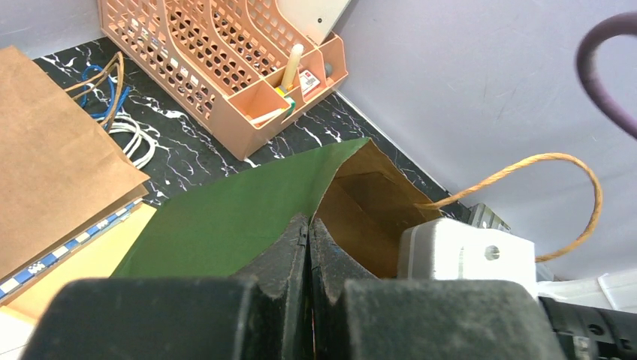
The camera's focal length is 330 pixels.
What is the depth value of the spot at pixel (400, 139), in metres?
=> Approx. 0.725 metres.
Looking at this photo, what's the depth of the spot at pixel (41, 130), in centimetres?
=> Approx. 36.8 centimetres.
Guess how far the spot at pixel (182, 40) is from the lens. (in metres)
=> Approx. 0.569 metres.
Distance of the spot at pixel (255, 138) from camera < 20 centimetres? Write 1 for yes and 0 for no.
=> 0
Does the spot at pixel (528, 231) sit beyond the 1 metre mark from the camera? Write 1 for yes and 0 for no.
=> 0
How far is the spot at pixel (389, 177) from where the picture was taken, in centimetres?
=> Approx. 21.4 centimetres.
